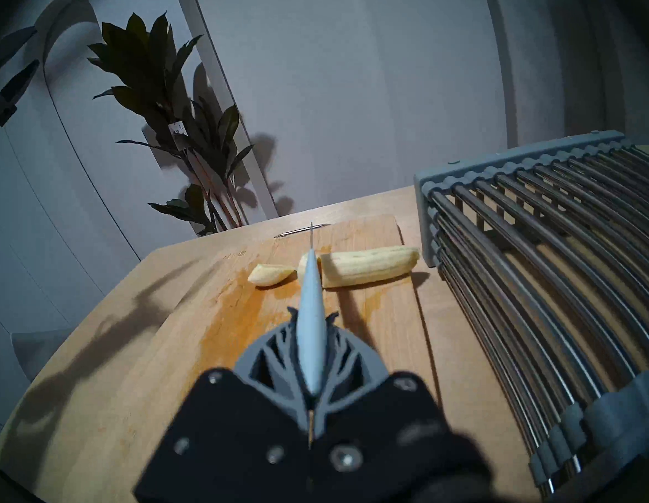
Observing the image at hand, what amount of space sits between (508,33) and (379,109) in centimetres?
78.2

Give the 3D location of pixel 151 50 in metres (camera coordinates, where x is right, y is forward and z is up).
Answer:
(-0.695, 0.899, 0.818)

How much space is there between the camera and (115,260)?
1.82m

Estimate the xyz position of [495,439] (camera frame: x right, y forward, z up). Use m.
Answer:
(0.092, 0.125, -0.100)

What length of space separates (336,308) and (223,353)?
0.10m

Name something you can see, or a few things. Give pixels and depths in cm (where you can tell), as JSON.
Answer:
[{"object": "cutting board", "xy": [190, 341], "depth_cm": 23.7}, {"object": "grey slatted metal rack", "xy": [534, 263]}, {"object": "long stub", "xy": [370, 266], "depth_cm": 22.5}, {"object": "blade", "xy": [311, 237]}, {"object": "thin slice", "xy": [303, 263]}]

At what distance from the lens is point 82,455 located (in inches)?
5.81

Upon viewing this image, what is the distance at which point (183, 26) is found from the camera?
102.1 centimetres

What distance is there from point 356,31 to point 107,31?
108.6 cm

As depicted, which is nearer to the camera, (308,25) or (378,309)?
(378,309)

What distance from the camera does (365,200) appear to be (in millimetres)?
433

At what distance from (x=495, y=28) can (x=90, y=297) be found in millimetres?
3263

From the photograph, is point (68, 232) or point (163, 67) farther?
point (68, 232)

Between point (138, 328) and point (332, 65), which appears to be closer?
point (138, 328)

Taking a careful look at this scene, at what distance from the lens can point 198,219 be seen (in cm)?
130.5

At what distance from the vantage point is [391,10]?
967mm

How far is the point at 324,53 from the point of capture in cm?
123.3

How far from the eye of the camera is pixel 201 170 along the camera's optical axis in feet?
4.29
